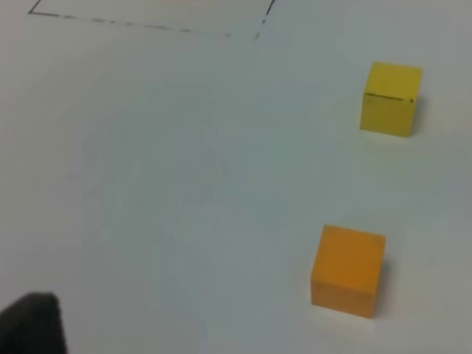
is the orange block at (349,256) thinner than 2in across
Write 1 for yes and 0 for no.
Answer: 1
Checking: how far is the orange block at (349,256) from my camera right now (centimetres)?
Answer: Roughly 35.3cm
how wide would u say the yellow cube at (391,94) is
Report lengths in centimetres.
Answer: Roughly 3.9cm
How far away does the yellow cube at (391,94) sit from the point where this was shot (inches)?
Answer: Roughly 17.1in
